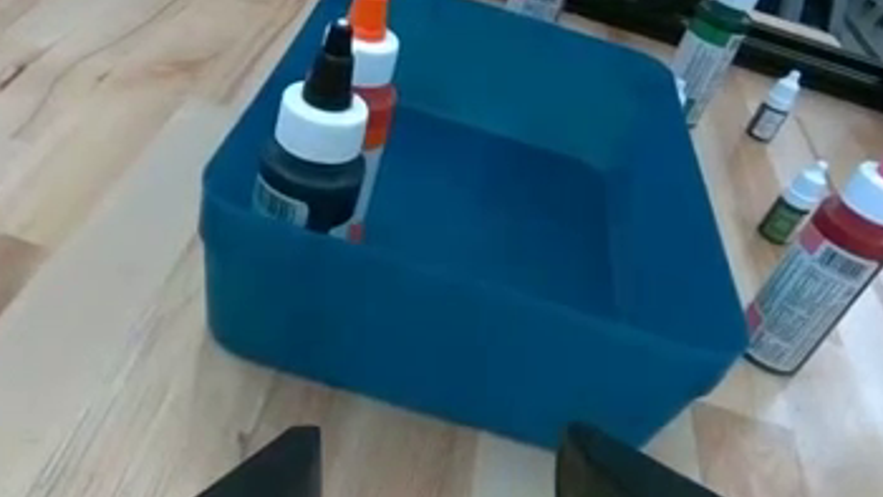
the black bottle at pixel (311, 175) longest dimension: 0.05 meters
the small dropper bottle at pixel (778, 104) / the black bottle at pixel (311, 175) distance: 0.44 meters
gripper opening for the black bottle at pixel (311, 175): 0.03 meters
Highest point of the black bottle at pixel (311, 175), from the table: 0.11 meters
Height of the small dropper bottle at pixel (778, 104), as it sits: 0.04 meters
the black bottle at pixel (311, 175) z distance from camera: 0.25 meters
